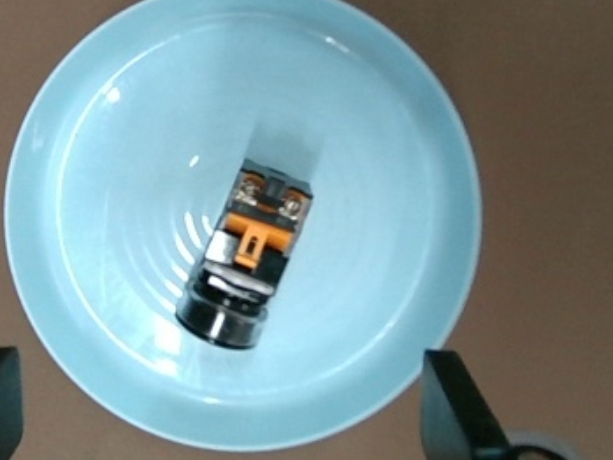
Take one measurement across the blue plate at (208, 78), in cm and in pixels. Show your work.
True size ≈ 18.5 cm
Edge pixels: (6, 215), (478, 215)
Size in pixels = 478 - 6 = 472 px
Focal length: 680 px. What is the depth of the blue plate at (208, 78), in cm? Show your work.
Depth = focal length · true size / size in pixels = 680 · 18.5 / 472 = 26.7 cm
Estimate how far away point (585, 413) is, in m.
0.289
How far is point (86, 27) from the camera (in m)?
0.279
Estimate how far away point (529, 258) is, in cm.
28.5
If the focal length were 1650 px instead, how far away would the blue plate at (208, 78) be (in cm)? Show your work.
Depth = focal length · true size / size in pixels = 1650 · 18.5 / 472 = 64.7 cm
